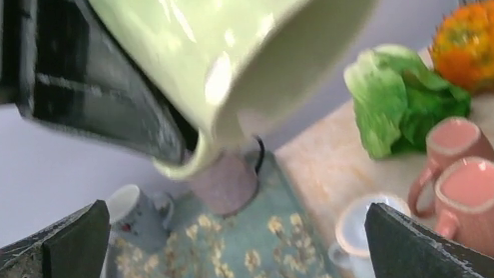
Operator: Relative to the green leafy toy, does the gripper go toward or away from it when sliding slightly right in the camera's view?
[A] away from
[B] toward
Robot: B
Operator: Is nudging the mug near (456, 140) to the left in the camera frame the way to close the gap between it and the gripper?
[A] yes
[B] no
Robot: A
